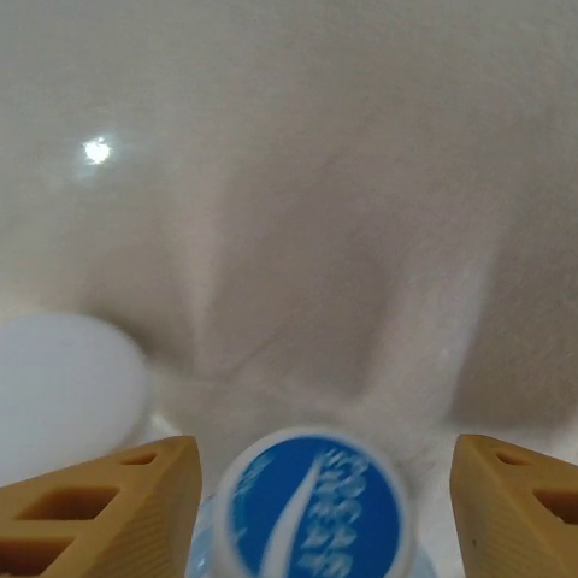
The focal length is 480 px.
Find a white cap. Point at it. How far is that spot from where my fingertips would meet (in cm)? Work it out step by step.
Where the fingertips would meet: at (326, 457), depth ≈ 9.4 cm
White cap: at (311, 502), depth ≈ 6.8 cm
Ahead = object depth − fingertip depth = 6.8 − 9.4 = -2.6 cm
Right of the fingertips ≈ -0.2 cm
Down from the fingertips ≈ -0.3 cm
Distance = √(ahead² + right² + down²) = √((-2.6)² + (-0.2)² + (-0.3)²) = 2.6 cm
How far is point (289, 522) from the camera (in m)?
0.065
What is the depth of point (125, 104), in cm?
7.4
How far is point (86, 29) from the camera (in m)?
0.068
